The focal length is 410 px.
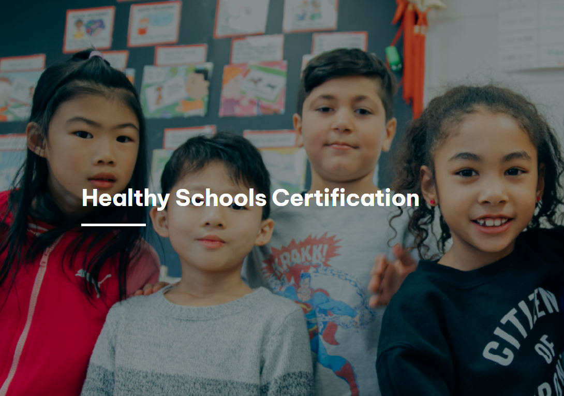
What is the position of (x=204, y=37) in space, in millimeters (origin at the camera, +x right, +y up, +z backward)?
(-289, 596, -1507)

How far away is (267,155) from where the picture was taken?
1415 mm

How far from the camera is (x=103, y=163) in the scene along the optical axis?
0.84 meters

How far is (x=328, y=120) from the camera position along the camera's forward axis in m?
0.99

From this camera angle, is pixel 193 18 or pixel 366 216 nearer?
pixel 366 216

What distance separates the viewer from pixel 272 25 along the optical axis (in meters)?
1.46

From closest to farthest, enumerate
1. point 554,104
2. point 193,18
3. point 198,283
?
point 198,283
point 554,104
point 193,18

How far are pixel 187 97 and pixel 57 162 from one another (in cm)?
73

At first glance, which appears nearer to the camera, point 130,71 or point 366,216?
point 366,216

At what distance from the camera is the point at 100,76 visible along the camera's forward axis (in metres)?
0.88

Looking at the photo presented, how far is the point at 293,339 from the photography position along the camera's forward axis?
0.75 metres

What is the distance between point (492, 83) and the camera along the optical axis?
32.7 inches

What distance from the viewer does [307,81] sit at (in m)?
1.06

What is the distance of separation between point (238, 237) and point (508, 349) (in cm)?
50

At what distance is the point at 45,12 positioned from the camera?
1.65 m

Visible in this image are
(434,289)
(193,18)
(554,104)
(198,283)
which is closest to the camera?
(434,289)

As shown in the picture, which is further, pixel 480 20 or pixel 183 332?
pixel 480 20

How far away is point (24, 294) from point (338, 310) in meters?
0.64

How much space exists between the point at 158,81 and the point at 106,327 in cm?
100

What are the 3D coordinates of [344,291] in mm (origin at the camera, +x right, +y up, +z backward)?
(135, -201, -878)

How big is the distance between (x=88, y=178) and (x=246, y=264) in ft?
1.40

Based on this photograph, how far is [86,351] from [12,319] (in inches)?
6.2

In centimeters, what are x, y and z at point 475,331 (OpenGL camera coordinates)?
(31, -21, -64)
